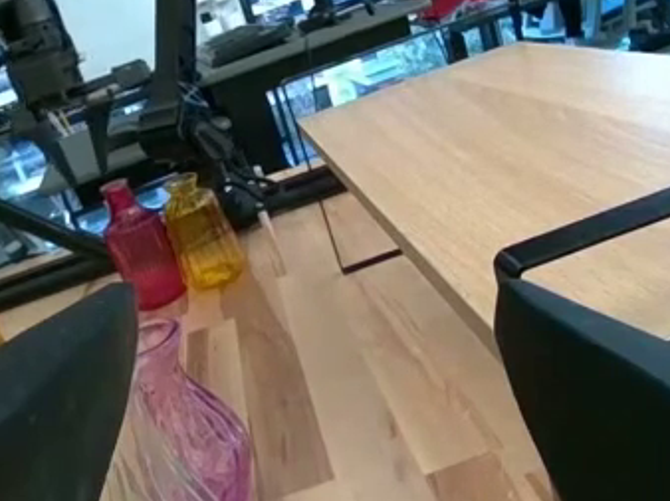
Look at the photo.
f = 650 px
The span of the red vase at (141, 254) along its longest direction is 0.13m.
The span of the red vase at (141, 254) from edge to edge is 0.06m.
The purple vase at (199, 424) and the red vase at (141, 254) sit about 0.24m from each other.
